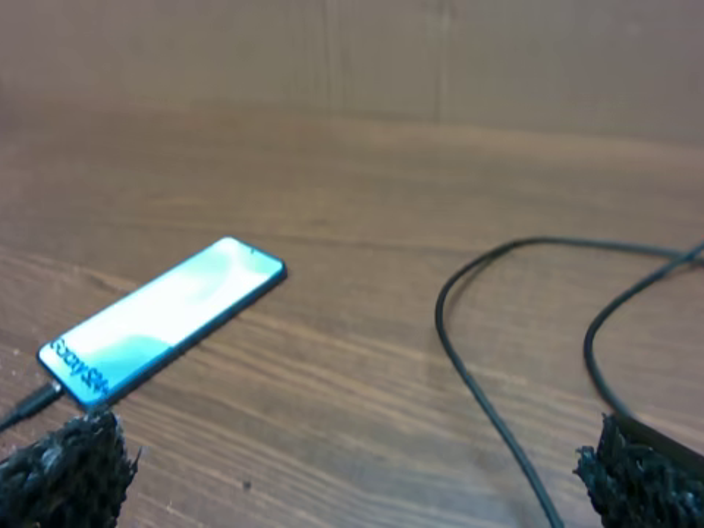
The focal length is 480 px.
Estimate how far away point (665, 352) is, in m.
0.282
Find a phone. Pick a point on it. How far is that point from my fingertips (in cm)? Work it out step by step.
Where the fingertips would meet: at (367, 435), depth ≈ 9.5 cm
Phone: at (126, 342), depth ≈ 30.2 cm
Forward = object depth − fingertip depth = 30.2 − 9.5 = 20.7 cm
Right of the fingertips ≈ -15.4 cm
Down from the fingertips ≈ 1.7 cm
Total distance = √(forward² + right² + down²) = √(20.7² + (-15.4)² + 1.7²) = 25.9 cm
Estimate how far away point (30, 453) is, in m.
0.071
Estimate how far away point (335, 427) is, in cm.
25.5
